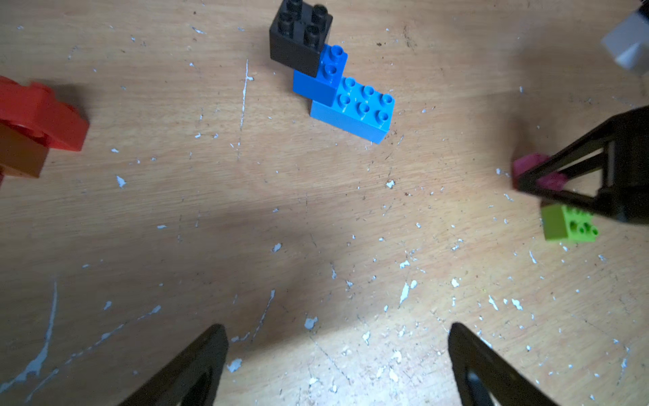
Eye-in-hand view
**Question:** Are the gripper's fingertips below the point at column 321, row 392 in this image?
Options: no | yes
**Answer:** no

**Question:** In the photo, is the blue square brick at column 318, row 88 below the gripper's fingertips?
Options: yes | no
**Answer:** no

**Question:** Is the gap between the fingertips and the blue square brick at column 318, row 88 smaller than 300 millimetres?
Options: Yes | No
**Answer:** Yes

